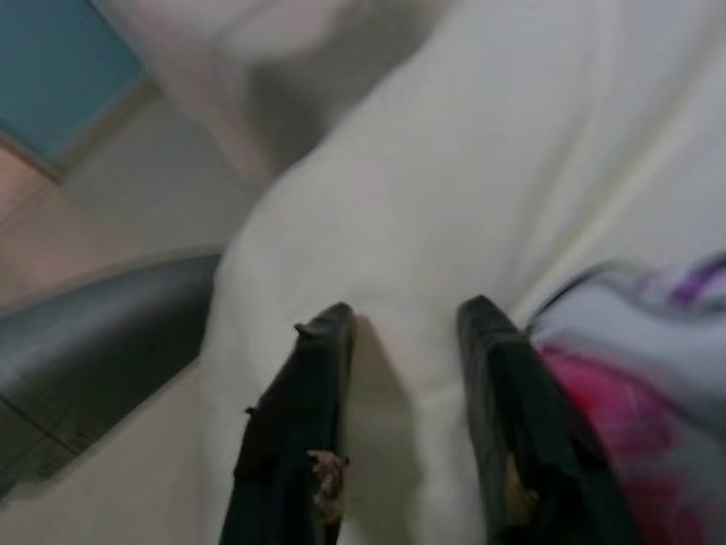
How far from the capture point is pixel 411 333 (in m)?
0.115

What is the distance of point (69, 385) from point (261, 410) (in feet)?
0.771

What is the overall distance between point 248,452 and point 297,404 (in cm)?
1.1

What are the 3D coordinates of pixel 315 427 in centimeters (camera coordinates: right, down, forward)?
(-0.7, 2.6, 7.2)

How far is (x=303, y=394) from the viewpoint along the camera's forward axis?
0.254ft

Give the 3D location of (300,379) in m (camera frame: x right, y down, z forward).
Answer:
(-0.011, 0.020, 0.080)

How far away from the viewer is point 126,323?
0.896 feet

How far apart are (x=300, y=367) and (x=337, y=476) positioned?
21 mm

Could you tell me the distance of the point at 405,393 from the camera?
0.109 metres

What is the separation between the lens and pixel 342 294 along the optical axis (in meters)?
0.126

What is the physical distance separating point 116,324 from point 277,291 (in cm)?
19.1

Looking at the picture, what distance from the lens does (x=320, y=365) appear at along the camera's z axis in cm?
8.2

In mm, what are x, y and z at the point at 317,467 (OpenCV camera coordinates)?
(-7, 30, 67)

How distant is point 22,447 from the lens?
0.239 meters

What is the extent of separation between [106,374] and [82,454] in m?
0.054

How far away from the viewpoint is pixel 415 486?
0.324 ft

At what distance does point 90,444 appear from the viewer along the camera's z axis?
27.8cm
